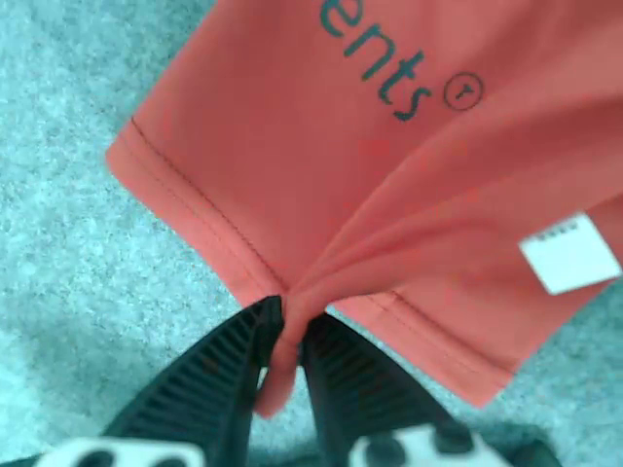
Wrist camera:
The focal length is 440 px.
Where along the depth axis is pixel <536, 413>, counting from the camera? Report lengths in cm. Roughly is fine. Approximately 17 cm
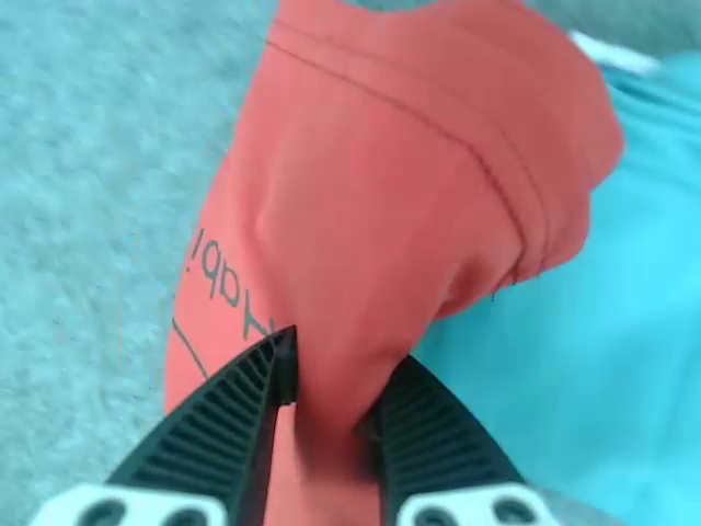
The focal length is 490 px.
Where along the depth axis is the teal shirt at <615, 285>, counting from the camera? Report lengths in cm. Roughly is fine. Approximately 21 cm
